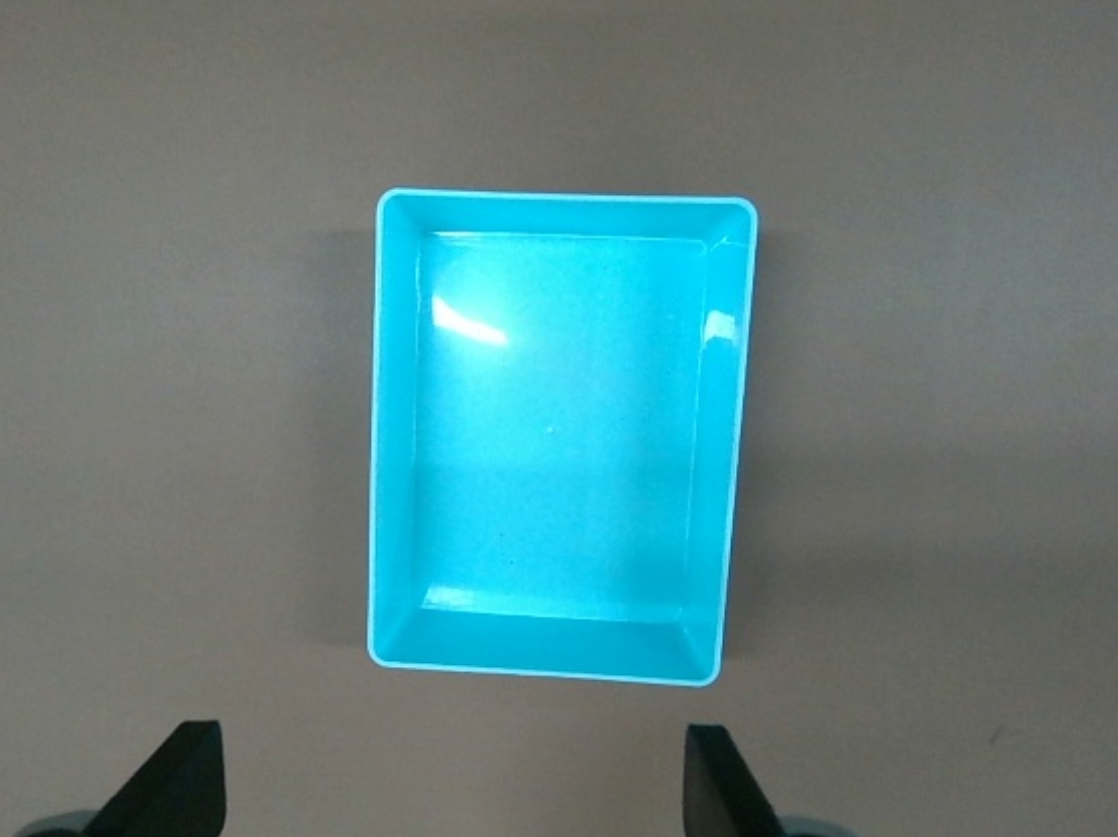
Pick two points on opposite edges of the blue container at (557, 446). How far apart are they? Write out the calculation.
Actual size: about 24.6 cm
Opposite edges: (371, 431), (740, 443)
Size in the image = sqrt((740 - 371)^2 + (443 - 431)^2) = 369 px
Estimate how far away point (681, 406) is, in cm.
60.3
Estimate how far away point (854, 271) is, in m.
0.582
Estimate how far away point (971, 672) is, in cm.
61.9
